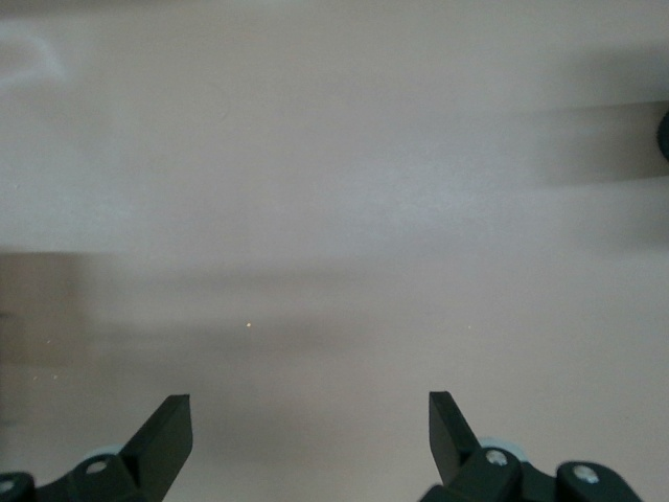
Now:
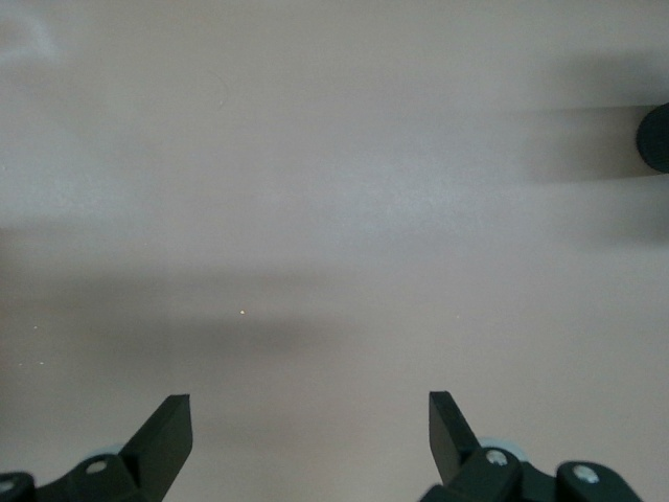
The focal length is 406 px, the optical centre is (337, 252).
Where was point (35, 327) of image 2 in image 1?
[46, 342]
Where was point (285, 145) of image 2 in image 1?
[288, 155]
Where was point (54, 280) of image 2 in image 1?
[64, 295]
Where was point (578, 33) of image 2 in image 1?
[590, 29]
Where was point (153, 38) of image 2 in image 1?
[154, 52]
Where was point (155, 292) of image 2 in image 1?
[162, 305]
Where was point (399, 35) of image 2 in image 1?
[402, 38]
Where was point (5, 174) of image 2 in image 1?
[16, 191]
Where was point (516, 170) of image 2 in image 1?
[527, 174]
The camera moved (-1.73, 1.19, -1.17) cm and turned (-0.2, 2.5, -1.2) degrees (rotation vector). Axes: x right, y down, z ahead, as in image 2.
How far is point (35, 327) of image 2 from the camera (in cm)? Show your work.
Same point in image 1: (46, 342)
Lens distortion: small
With the camera's turn undone = (46, 342) rotated by (0.2, -2.5, 1.2) degrees = (17, 337)
Disparity in x = 17 - 35 = -18 px
Pixels from centre = 17 - 337 = -320 px
Depth = (focal length * move right - pixels from centre * move ahead) / disparity = (406 * (-1.73) - (-320) * (-1.17)) / (-18) = (-702.38 - 374.4) / (-18) = -1076.78 / (-18) = 59.8 cm
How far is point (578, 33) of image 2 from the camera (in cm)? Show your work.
Same point in image 1: (590, 29)
Lens distortion: small
With the camera's turn undone = (590, 29) rotated by (0.2, -2.5, 1.2) degrees = (571, 38)
Disparity in x = 571 - 578 = -7 px, too small to triangulate
Estimated depth: about 55.5 cm
